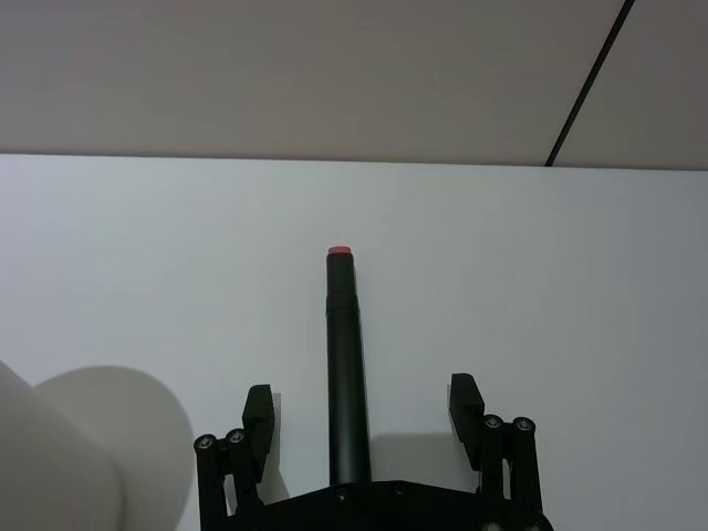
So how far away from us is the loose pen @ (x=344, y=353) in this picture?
Approx. 18.2cm.
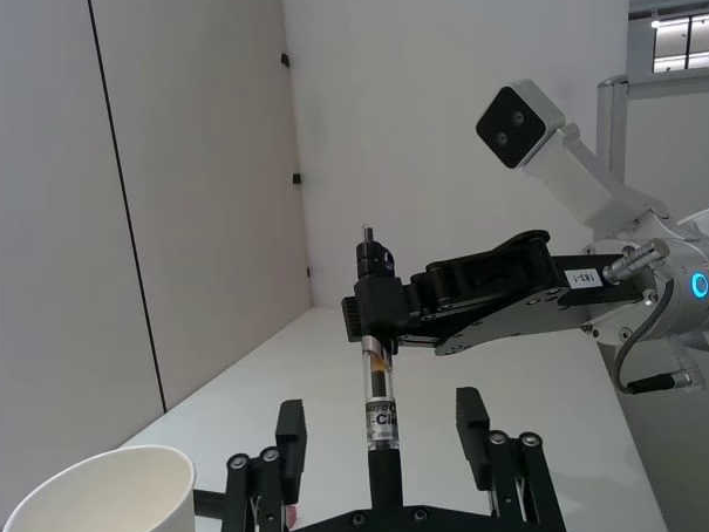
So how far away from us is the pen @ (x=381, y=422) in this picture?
Approx. 16.7cm.
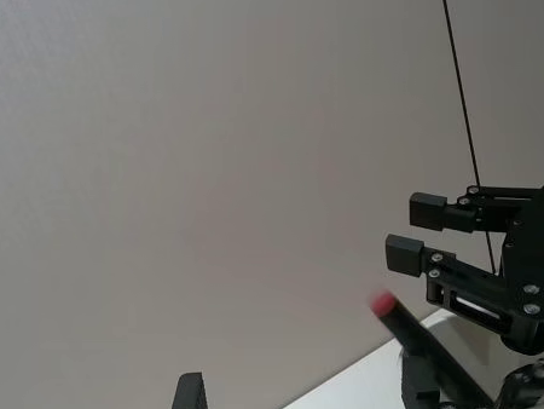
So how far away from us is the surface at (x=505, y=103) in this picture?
Approx. 51.5cm.
